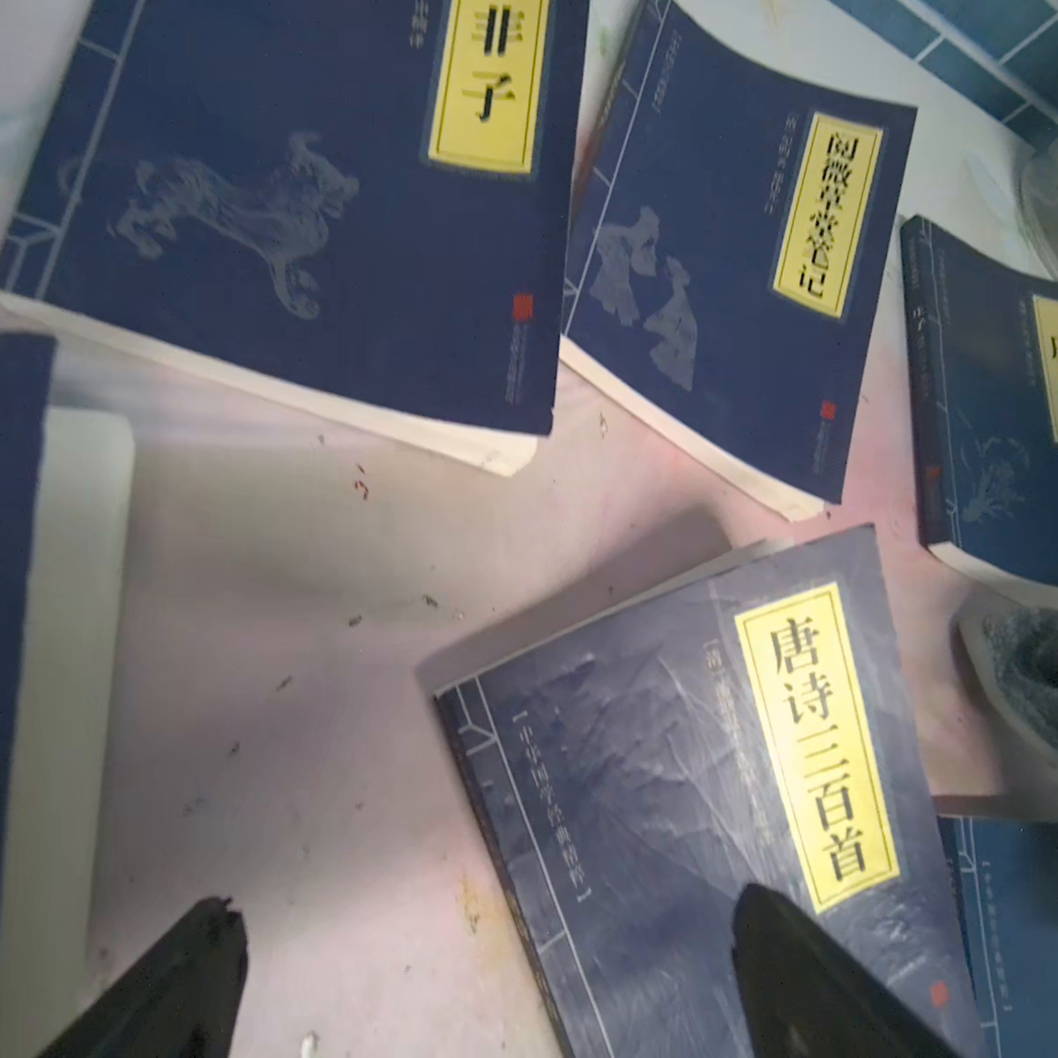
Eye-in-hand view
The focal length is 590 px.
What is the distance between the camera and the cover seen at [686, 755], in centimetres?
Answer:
about 17.1 cm
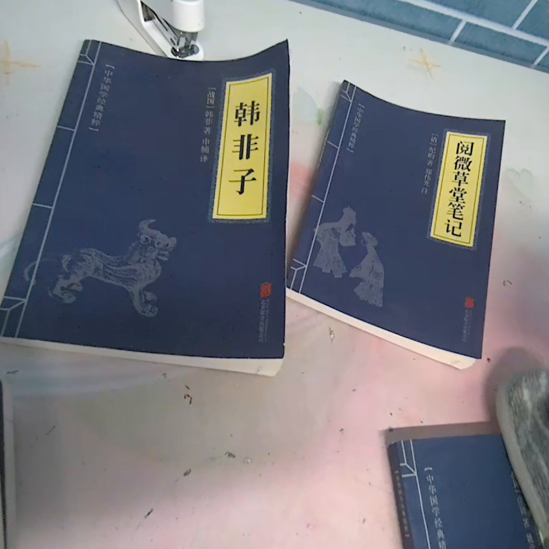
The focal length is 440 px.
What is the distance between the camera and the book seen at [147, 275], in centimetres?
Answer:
about 22.1 cm
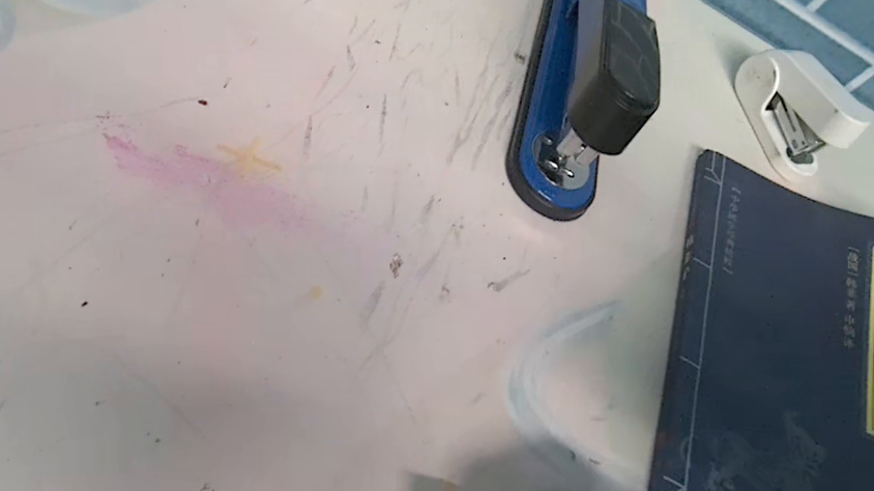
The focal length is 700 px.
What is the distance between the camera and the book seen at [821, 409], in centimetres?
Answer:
about 28.2 cm
